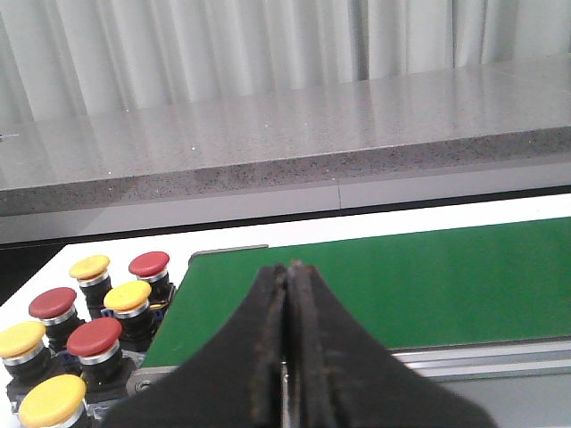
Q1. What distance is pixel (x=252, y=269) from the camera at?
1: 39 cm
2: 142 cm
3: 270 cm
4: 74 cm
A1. 1

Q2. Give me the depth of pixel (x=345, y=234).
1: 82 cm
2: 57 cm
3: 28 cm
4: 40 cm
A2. 2

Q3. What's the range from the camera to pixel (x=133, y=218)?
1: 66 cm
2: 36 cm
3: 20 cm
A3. 1

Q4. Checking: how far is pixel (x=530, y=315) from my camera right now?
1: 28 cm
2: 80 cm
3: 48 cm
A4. 1

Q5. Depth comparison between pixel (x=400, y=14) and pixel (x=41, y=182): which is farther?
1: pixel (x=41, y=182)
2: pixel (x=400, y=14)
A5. 2

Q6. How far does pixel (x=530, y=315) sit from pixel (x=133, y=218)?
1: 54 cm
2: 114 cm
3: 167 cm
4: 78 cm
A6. 1

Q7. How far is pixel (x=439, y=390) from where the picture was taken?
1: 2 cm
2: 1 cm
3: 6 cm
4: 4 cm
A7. 3

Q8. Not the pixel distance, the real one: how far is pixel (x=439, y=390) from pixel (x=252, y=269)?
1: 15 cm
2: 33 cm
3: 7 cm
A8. 2

